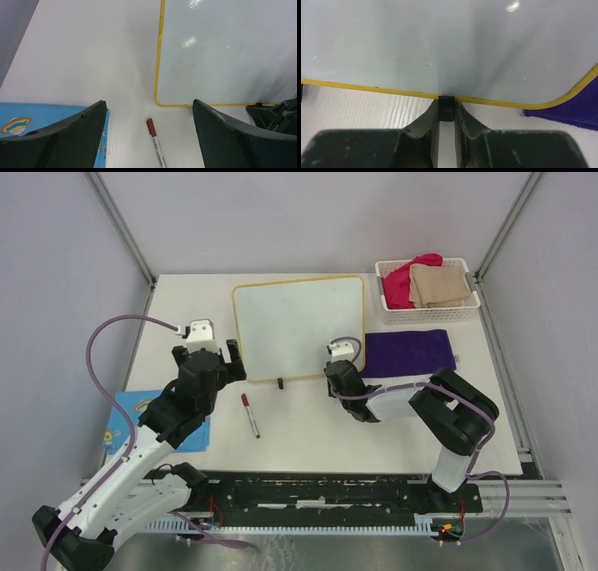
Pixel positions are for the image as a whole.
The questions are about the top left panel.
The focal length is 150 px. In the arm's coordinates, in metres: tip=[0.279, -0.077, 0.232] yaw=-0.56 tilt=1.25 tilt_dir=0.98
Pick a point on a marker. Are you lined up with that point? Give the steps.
Marker: at (155, 141)
Where the gripper would land if it went straight down: (142, 126)
Offset right in the image ≈ 0.031 m
Offset up in the image ≈ -0.035 m
Image right, in the arm's axes = (cos(yaw), sin(yaw)) = (cos(-0.56), sin(-0.56)) = (0.847, -0.531)
Image up, in the arm's axes = (-sin(yaw), cos(yaw)) = (0.531, 0.847)
Move = offset right × image right + offset up × image up = 0.031 × (0.847, -0.531) + (-0.035) × (0.531, 0.847) = (0.008, -0.046) m
Goal = tip + move = (0.279, -0.077) + (0.008, -0.046) = (0.287, -0.123) m
Length of the move = √(0.008² + (-0.046)²) = 0.047 m
Lined up (within 0.02 m)? 0.047 ≥ 0.02, so no
